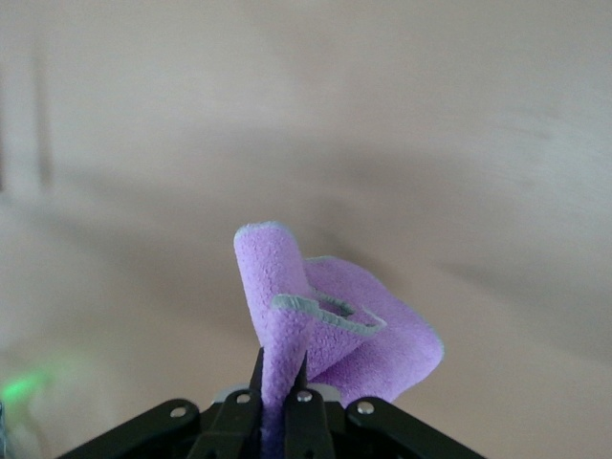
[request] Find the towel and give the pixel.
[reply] (330,330)
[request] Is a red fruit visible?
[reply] no
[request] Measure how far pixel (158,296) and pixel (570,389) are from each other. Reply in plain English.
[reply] Around 21.6 in.
